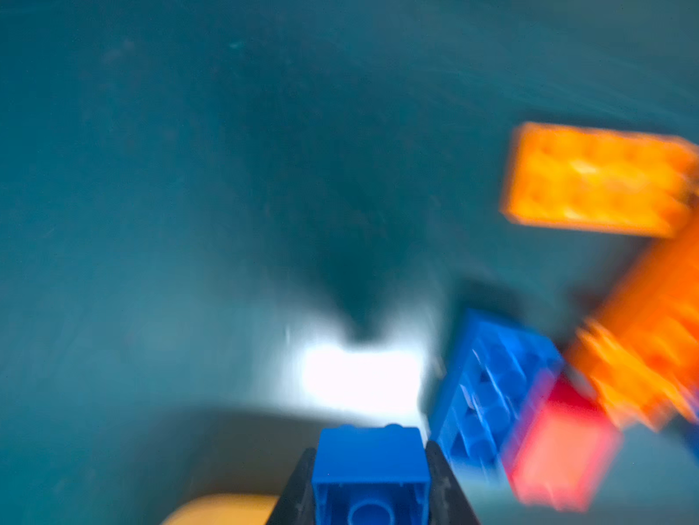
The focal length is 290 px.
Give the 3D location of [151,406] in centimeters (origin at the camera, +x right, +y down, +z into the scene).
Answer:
(-10.0, 6.8, 15.1)

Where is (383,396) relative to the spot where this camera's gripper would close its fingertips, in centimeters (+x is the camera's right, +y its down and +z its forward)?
(1.3, 0.6, 5.5)

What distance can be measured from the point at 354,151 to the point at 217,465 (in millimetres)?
166

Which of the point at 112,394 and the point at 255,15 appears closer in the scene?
the point at 255,15

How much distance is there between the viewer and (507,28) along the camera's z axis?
0.371ft

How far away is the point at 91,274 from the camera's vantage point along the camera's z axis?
0.138 m

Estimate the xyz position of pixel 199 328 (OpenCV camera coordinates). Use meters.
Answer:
(-0.070, 0.030, 0.141)

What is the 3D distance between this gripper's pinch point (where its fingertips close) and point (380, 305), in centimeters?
6.1

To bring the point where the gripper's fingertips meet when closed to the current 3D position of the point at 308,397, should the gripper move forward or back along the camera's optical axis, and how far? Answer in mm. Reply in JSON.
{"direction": "forward", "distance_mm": 57}

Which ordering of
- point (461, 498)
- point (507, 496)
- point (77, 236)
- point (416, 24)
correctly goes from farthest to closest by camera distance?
point (507, 496) → point (77, 236) → point (416, 24) → point (461, 498)

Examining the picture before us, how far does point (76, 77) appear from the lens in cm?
12.3

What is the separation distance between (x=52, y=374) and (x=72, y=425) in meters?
0.028

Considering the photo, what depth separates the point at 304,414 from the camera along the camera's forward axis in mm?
149

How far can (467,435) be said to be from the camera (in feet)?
0.406

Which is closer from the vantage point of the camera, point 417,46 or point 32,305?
point 417,46

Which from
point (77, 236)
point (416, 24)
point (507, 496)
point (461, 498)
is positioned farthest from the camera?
point (507, 496)

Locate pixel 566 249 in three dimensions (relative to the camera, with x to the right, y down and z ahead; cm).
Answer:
(9.9, -0.5, 12.9)

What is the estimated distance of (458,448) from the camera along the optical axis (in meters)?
0.128

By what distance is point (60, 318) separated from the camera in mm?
143

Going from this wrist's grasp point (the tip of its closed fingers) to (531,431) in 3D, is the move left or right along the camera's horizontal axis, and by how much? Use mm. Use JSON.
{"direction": "right", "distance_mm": 74}

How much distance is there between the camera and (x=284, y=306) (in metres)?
0.138

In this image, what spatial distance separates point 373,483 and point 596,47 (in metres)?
0.162

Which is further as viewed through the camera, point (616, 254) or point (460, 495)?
point (616, 254)

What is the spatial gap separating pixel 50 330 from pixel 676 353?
0.281 m

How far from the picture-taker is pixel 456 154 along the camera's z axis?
0.122 m

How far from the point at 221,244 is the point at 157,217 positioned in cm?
2.8

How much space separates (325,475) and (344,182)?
9.8 cm
